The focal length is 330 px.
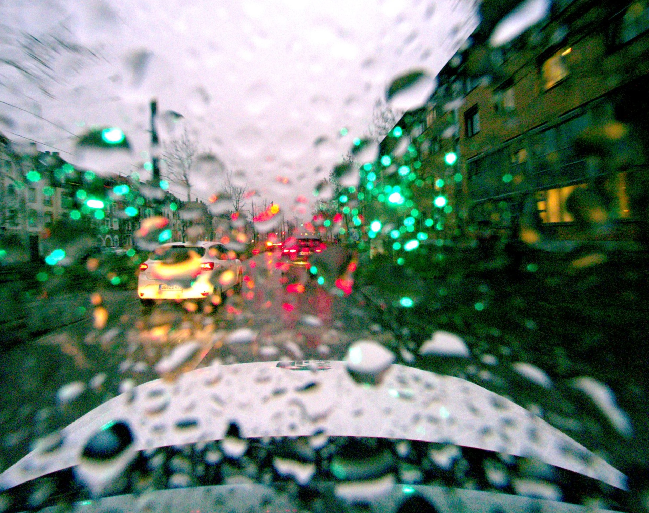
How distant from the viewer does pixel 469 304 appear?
6.42 metres

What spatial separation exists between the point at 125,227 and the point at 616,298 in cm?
7694

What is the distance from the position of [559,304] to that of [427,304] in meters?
2.21

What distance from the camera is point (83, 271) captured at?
19064 millimetres

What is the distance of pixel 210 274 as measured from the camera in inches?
265

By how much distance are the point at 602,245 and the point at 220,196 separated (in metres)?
26.2

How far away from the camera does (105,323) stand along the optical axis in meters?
6.01

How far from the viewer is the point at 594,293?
22.6 feet

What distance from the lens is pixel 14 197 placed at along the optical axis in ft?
130

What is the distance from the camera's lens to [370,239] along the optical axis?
15.5m

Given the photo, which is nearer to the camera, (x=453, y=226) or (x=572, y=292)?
(x=572, y=292)

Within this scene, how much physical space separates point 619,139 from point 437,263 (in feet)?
28.6

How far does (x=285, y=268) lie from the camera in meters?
11.6

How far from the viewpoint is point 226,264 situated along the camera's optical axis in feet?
27.1

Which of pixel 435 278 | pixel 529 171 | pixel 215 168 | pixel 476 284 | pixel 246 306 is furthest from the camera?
pixel 529 171

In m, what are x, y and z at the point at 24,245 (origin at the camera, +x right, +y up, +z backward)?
(-40.23, 1.36, -40.78)

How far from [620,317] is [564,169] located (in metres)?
14.4

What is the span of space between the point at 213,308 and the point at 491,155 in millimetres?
21816

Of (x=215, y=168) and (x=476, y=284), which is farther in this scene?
(x=215, y=168)

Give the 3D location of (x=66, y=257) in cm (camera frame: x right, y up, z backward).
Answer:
(-2840, -14, -3393)

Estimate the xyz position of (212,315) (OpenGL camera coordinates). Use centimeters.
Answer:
(-227, -116, -654)

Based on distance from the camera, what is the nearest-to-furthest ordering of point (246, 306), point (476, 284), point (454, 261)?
point (246, 306), point (476, 284), point (454, 261)

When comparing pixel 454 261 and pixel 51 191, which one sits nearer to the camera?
pixel 454 261
